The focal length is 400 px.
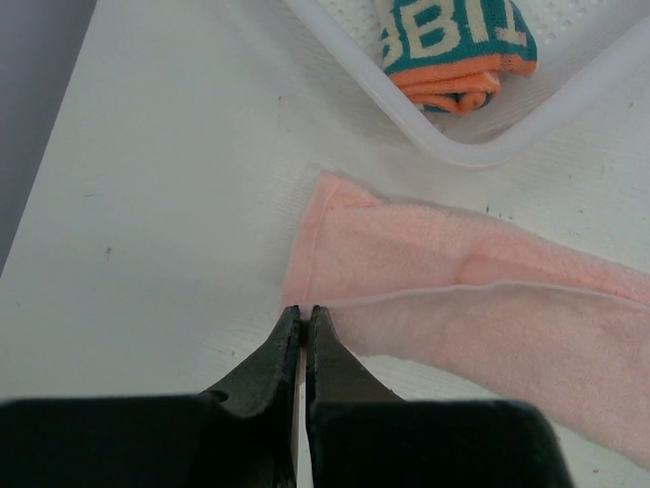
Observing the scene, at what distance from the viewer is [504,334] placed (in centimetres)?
27.9

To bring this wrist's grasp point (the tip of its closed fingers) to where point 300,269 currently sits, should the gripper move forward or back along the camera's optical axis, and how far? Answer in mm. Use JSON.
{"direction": "forward", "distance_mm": 133}

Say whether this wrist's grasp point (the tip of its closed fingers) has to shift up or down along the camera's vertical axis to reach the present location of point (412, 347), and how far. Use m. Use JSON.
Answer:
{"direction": "down", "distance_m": 0.047}

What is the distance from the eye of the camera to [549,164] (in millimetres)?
299

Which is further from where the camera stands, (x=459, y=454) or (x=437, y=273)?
(x=437, y=273)

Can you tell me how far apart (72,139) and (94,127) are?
0.070 ft

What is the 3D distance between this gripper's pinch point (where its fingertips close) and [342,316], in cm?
13.2

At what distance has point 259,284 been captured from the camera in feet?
1.01

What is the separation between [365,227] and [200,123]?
16.1cm

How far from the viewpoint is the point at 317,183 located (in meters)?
0.29

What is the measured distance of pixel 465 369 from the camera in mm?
285

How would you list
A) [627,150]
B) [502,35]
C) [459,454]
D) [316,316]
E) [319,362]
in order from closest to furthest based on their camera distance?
[459,454] → [319,362] → [316,316] → [502,35] → [627,150]

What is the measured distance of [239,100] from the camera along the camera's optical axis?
0.32 meters

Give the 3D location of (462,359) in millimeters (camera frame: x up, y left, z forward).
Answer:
(-80, -94, 283)

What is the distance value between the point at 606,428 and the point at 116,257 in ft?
1.27

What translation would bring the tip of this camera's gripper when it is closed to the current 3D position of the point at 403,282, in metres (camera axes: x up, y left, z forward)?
(0.000, -0.058, 0.128)

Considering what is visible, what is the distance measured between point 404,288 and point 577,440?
170 millimetres

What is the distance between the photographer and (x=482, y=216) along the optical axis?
0.30m

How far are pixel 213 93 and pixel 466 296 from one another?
253mm

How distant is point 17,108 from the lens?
0.32 m

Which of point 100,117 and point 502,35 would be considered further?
point 100,117

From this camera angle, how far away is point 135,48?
0.33m

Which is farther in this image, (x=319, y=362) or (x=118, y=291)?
(x=118, y=291)

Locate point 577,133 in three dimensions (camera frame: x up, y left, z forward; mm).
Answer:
(87, -188, 299)

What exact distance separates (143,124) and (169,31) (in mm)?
82

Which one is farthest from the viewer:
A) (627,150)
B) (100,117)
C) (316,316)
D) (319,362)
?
(100,117)

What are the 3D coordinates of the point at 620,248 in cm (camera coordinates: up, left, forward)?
(-0.1, -21.5, 29.1)
